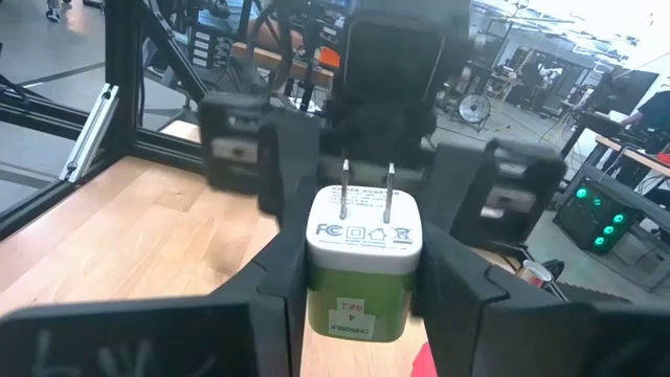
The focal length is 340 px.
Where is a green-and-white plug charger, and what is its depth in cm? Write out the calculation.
Pixel: (363, 224)
Opposite edges: (359, 339), (367, 187)
Size in pixels = √((367 − 359)² + (339 − 187)²) = 152 px
True size ≈ 4.5 cm
Distance = focal length × true size / size in pixels = 340 × 4.5 / 152 = 10.1 cm
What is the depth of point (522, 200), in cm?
16.6
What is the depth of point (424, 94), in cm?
17.4
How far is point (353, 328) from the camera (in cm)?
9.9
